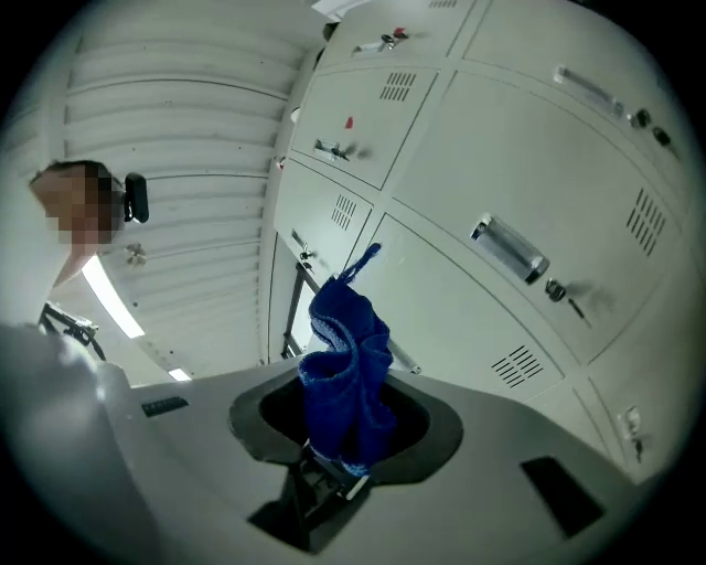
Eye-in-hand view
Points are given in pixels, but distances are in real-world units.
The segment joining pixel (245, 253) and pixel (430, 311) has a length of 2.094 metres.
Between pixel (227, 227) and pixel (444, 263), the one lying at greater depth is pixel (227, 227).
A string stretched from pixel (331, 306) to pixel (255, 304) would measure 2.795 metres.
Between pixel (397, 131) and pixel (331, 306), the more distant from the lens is pixel (397, 131).
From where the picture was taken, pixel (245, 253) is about 1.788 metres away.
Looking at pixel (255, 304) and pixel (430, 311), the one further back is pixel (255, 304).
